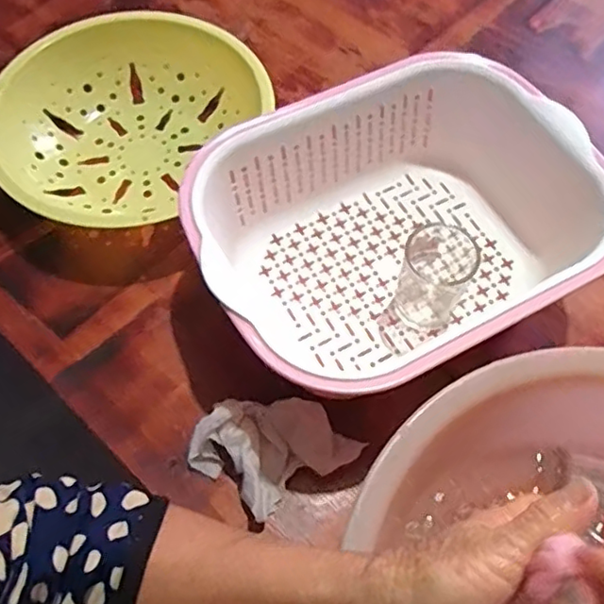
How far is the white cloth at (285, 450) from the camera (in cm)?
46.0
